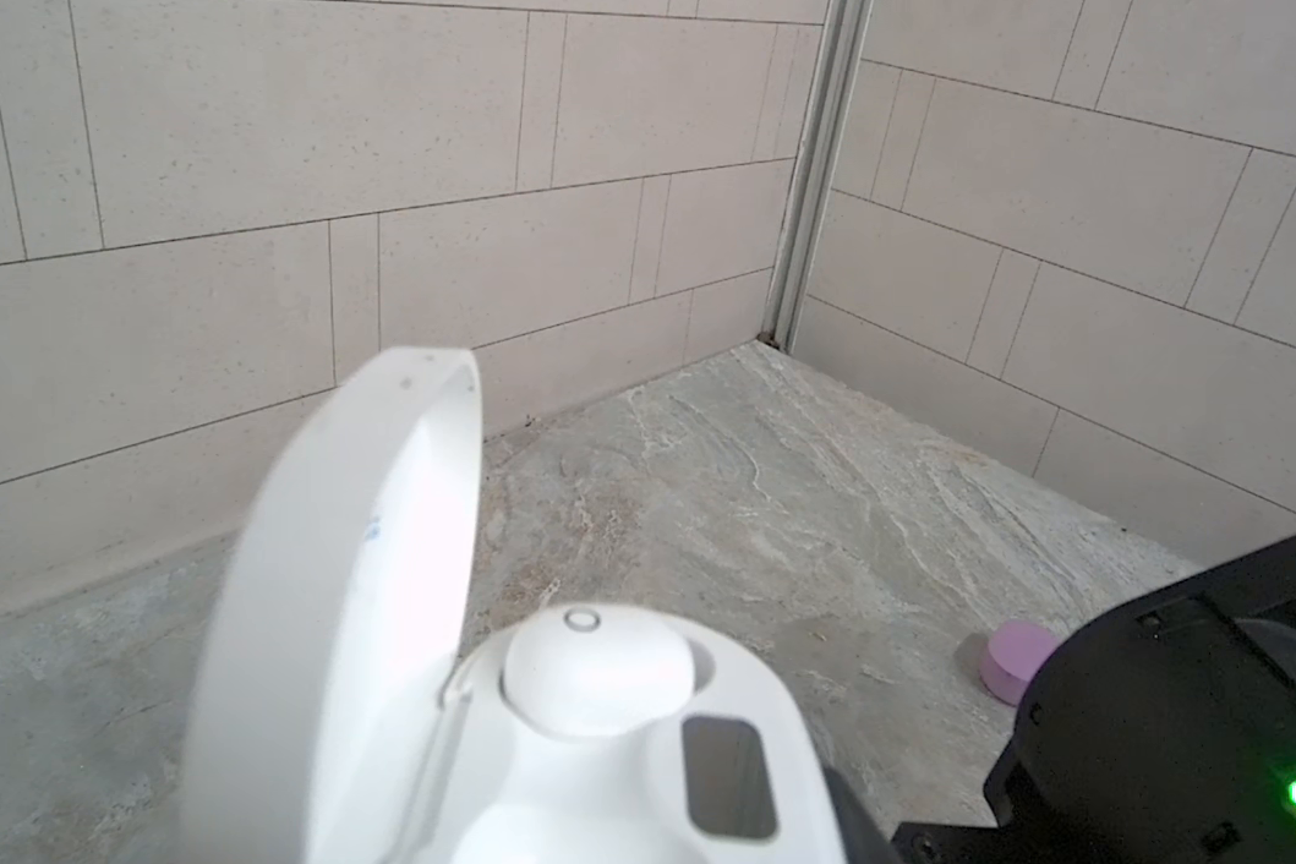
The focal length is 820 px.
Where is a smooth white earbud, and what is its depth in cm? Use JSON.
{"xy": [597, 666], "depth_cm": 8.4}
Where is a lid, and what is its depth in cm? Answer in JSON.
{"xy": [335, 624], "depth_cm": 6.7}
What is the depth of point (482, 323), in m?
0.700
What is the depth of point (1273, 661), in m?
0.141
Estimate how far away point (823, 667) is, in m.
0.532
